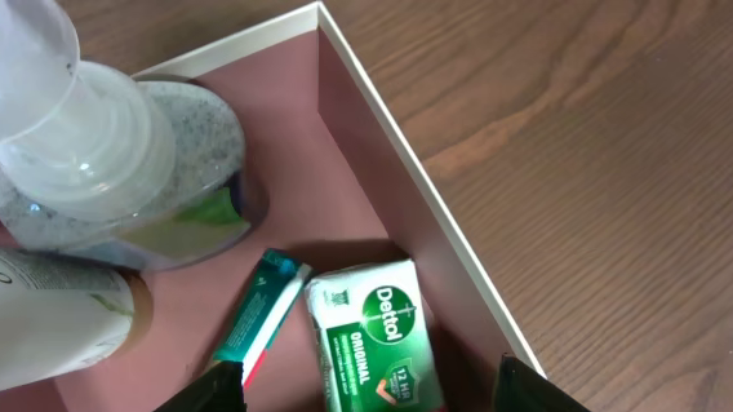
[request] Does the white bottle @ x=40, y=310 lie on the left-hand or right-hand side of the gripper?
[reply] left
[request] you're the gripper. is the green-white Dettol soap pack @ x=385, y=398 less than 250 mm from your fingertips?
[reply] yep
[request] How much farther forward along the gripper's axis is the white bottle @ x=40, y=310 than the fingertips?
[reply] 3 cm
